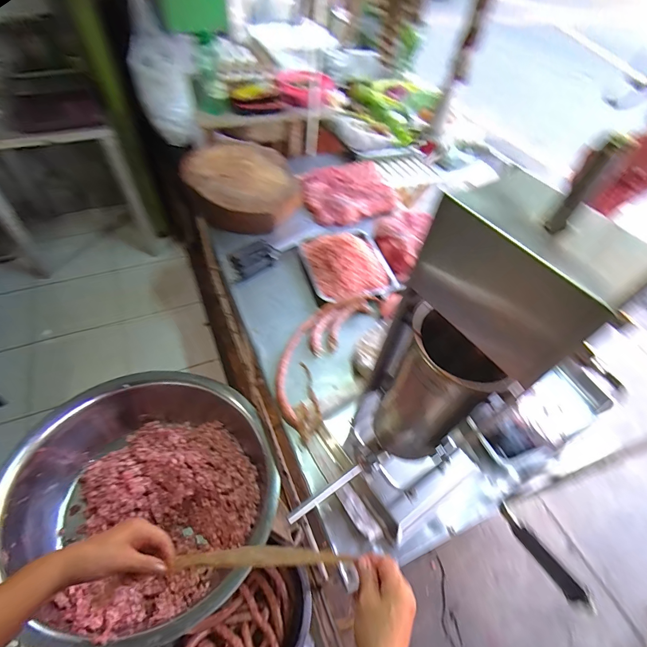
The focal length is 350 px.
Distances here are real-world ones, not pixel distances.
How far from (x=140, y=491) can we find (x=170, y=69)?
1.478 meters

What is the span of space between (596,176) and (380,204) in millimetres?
1062

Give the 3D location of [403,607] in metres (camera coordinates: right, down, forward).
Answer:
(0.089, 0.316, 0.371)

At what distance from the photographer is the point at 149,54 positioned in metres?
1.328

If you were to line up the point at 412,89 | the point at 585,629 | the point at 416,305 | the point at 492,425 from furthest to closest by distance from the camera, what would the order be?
the point at 412,89 > the point at 585,629 > the point at 492,425 > the point at 416,305

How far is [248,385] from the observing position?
1436 mm

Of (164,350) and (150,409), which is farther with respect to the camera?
(164,350)

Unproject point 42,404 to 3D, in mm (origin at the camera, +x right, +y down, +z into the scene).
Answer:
(-1256, 365, 1566)

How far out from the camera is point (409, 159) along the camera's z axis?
1649 millimetres

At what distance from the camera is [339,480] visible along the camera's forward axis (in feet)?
2.151

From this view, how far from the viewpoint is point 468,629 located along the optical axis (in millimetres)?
1140

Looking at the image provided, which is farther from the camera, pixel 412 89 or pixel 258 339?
pixel 412 89

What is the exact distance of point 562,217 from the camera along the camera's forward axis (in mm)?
328

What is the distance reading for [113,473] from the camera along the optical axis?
2.723 feet

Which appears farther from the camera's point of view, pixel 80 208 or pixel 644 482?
pixel 80 208

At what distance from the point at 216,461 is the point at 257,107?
1.316 metres

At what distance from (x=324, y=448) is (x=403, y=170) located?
1377 mm

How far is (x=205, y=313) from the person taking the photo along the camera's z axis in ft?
5.783

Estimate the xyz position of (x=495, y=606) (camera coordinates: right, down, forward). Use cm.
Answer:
(60.4, 99.4, 117.0)

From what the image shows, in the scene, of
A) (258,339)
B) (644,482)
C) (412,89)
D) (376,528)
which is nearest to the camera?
(376,528)

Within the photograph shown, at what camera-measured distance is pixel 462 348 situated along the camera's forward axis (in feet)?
1.734

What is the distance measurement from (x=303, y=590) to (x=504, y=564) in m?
0.744

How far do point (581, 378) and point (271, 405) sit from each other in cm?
112.5
